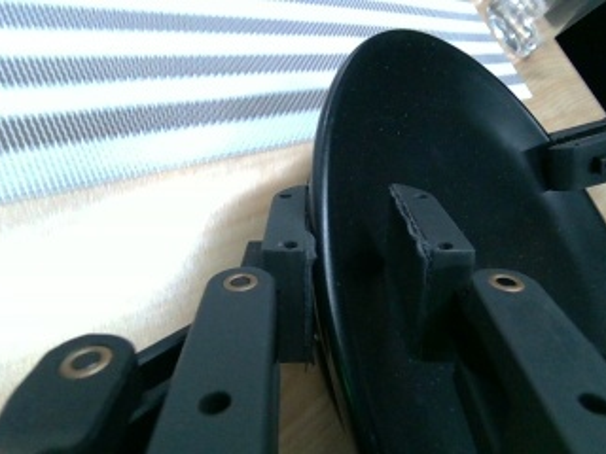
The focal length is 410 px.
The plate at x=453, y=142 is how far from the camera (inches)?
7.1
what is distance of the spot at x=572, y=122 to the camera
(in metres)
0.380
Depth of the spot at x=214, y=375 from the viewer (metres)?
0.055
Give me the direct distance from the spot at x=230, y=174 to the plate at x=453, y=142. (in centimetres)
10.0
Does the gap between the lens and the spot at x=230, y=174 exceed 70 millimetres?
yep
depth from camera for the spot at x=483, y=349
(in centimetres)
6.6
